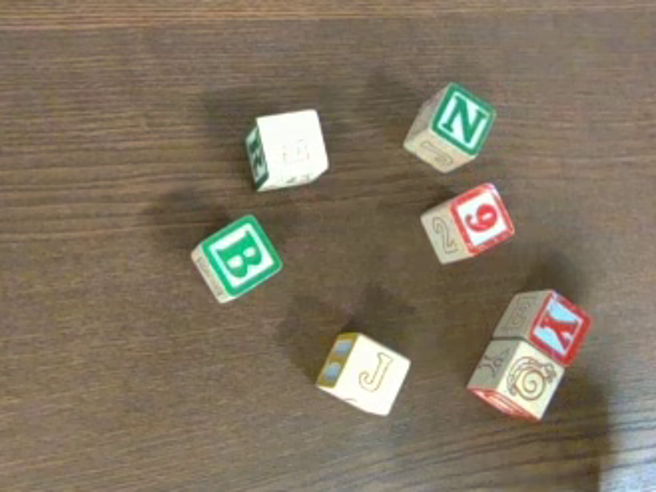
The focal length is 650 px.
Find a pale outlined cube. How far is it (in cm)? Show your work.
Location: (284, 140)
Opposite edges: (278, 113), (292, 183)
Apparent size = √((292 - 278)² + (183 - 113)²) = 71 px
True size ≈ 3.4 cm
Distance = focal length × true size / apparent size = 650 × 3.4 / 71 = 31.1 cm
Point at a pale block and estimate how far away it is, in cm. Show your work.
Location: (363, 371)
Opposite edges: (349, 401), (379, 343)
Apparent size = √((379 - 349)² + (401 - 343)²) = 65 px
True size ≈ 3.2 cm
Distance = focal length × true size / apparent size = 650 × 3.2 / 65 = 32.0 cm
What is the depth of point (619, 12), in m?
0.401
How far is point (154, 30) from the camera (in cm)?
33.4
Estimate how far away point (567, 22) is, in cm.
39.2
